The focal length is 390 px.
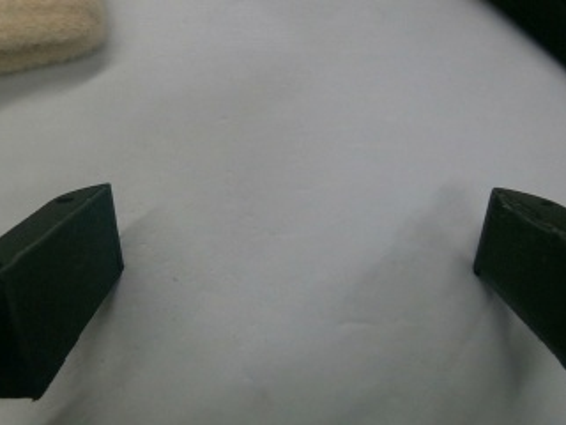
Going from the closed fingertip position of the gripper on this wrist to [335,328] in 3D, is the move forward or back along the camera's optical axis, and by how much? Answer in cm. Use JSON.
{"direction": "back", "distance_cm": 1.9}

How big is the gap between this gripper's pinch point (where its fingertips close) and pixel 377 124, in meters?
0.037

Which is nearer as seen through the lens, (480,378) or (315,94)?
(480,378)

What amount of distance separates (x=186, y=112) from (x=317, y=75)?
0.044 metres

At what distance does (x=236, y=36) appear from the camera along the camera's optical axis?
131 mm

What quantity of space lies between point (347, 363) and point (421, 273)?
3.0 cm

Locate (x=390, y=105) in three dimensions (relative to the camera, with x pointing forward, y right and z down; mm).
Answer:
(122, 34, -34)

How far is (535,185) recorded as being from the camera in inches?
4.47

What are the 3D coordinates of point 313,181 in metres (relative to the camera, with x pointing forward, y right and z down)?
(0.109, 0.009, -0.009)

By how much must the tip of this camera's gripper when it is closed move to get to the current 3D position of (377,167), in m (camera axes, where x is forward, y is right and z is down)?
(0.001, 0.020, -0.015)

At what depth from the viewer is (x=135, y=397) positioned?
0.085 meters

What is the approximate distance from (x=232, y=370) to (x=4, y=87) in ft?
0.362

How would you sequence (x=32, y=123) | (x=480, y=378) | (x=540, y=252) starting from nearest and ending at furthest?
(x=540, y=252) → (x=480, y=378) → (x=32, y=123)

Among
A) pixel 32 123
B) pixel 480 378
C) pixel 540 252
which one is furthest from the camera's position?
pixel 32 123

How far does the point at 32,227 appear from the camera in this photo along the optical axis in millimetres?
68

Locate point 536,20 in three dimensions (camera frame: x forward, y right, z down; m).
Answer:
(0.138, 0.090, -0.068)

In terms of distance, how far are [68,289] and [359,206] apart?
7.3 centimetres

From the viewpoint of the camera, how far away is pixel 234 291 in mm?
95

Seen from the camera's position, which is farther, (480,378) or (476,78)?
(476,78)

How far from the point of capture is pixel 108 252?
0.082 metres

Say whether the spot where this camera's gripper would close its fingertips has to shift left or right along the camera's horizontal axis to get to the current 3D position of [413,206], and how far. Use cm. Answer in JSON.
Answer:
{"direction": "right", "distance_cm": 2.9}

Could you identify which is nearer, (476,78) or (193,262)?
(193,262)

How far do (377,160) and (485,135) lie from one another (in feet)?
0.120

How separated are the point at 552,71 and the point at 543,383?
10.3 centimetres

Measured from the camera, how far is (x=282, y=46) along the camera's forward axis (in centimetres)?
13.0

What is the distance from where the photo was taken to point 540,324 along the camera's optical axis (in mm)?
71

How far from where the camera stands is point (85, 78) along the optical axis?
4.73 inches
